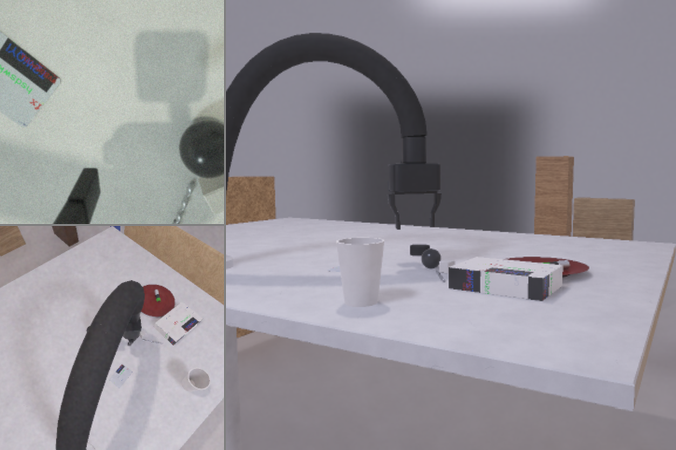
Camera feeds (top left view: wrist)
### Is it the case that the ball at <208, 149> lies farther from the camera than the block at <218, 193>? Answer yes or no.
No

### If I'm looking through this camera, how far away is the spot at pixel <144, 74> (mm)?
Maybe 163 mm.

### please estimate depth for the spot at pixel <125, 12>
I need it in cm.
The camera is 15.1 cm from the spot at pixel <125, 12>.

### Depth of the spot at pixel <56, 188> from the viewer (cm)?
21.6 cm, roughly.

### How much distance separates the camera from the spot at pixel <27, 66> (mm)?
Around 177 mm.

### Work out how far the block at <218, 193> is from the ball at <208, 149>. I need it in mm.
The distance is about 55 mm.

